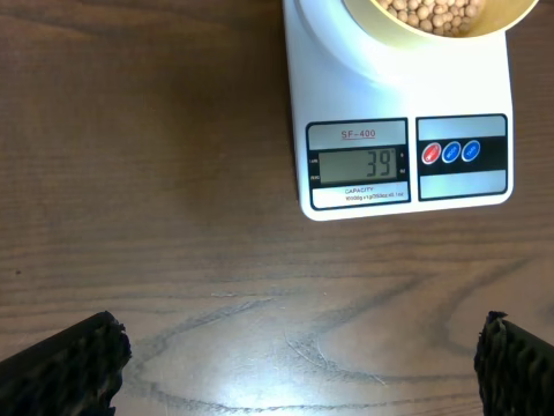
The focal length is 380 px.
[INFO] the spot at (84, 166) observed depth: 24.2 cm
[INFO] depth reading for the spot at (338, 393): 25.2 cm
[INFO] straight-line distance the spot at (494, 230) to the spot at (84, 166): 28.4 cm
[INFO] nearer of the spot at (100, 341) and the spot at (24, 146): the spot at (100, 341)
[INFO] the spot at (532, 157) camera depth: 26.8 cm
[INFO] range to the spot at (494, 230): 26.4 cm
